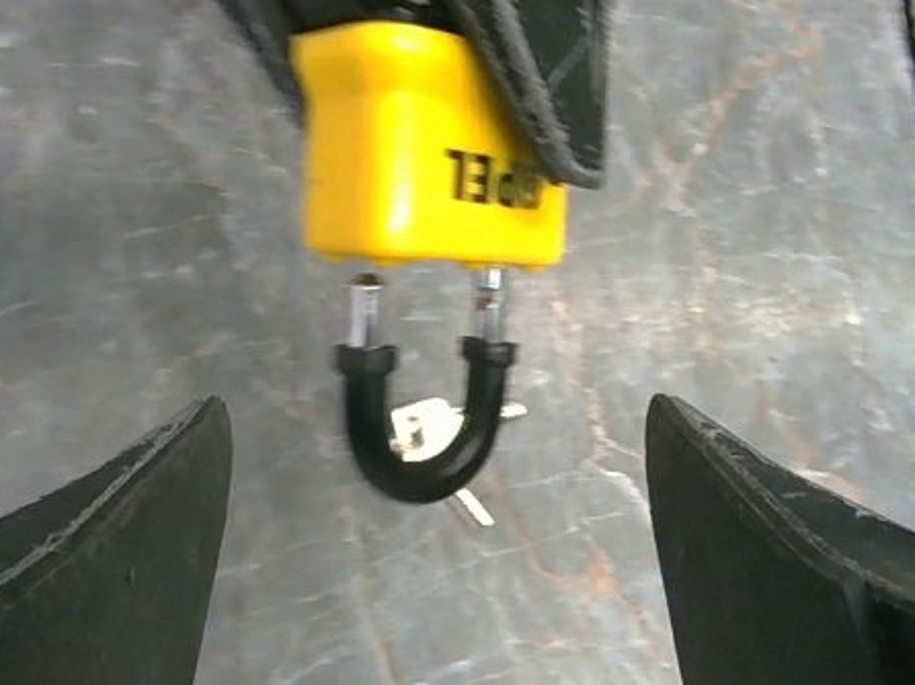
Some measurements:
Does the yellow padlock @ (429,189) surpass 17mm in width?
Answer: Yes.
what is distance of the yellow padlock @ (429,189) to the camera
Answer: 131mm.
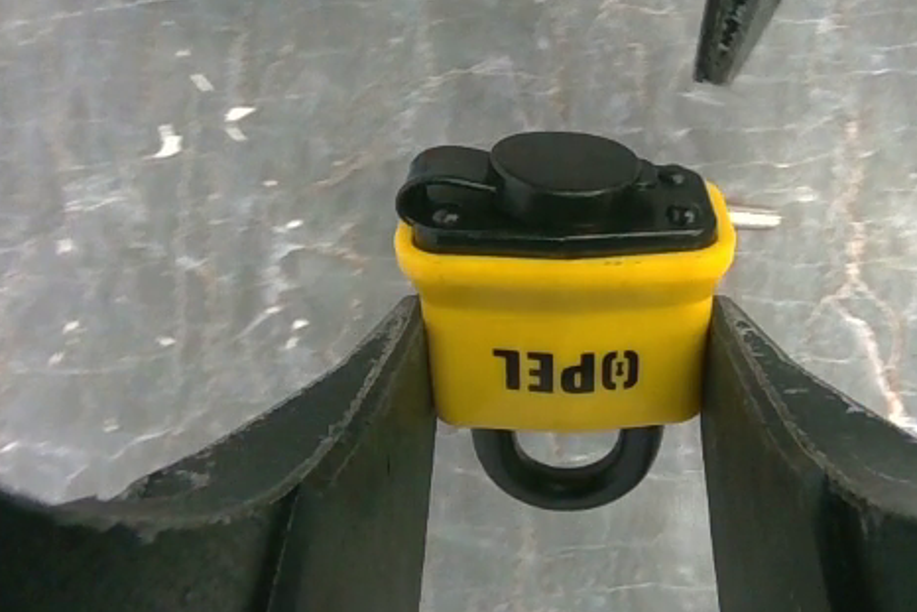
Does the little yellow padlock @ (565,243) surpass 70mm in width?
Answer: No.
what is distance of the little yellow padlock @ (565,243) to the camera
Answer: 118mm.
